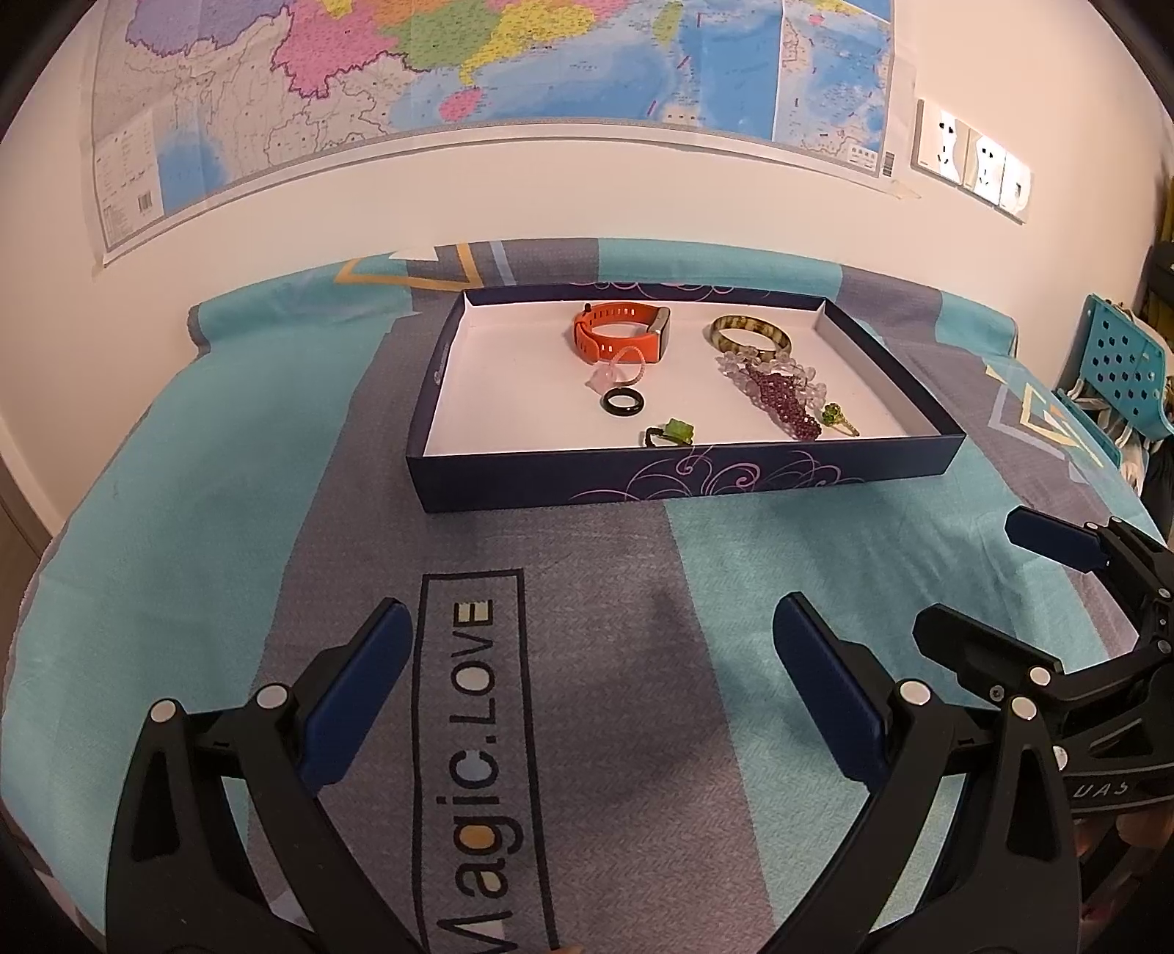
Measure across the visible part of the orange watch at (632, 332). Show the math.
Actual size ~ 5.8 cm
Edges: (573, 332), (667, 332)
Apparent size = 667 - 573 = 94 px
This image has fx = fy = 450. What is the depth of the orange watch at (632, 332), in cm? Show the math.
Depth = focal length * actual size / apparent size = 450 * 5.8 / 94 = 27.8 cm
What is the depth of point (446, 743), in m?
0.117
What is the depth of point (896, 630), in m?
0.147
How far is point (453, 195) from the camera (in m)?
0.325
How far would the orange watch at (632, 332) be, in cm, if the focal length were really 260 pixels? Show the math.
Depth = focal length * actual size / apparent size = 260 * 5.8 / 94 = 16.0 cm
